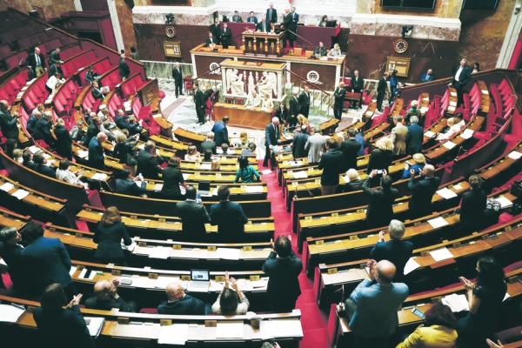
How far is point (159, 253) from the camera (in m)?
4.273
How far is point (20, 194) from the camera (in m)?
5.223
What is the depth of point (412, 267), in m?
3.857
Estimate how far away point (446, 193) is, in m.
5.160
